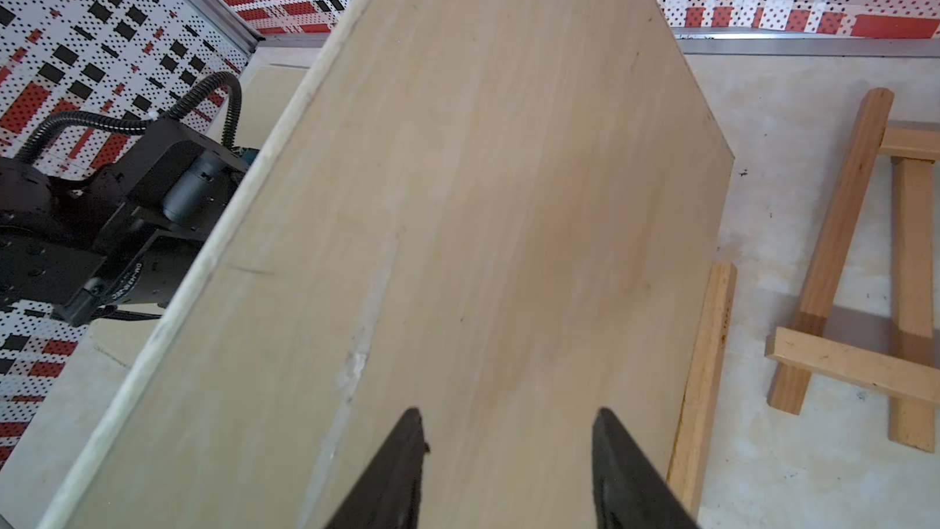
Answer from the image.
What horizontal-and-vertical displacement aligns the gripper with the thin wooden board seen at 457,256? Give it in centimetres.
left: 1.7, up: 1.0
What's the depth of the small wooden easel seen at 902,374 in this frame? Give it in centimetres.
25.6
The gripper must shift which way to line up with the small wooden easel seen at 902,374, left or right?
right
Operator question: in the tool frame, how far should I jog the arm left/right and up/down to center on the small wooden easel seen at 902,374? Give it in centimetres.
right: 26.2, down: 11.6
